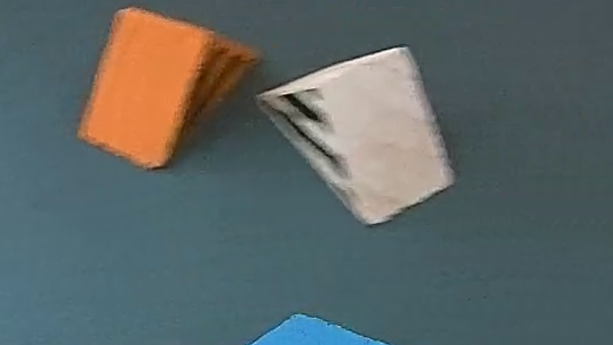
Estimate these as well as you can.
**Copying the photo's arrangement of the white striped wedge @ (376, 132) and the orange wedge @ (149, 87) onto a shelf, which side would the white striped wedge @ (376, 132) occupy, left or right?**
right

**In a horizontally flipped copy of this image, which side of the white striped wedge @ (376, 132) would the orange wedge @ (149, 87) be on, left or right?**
right

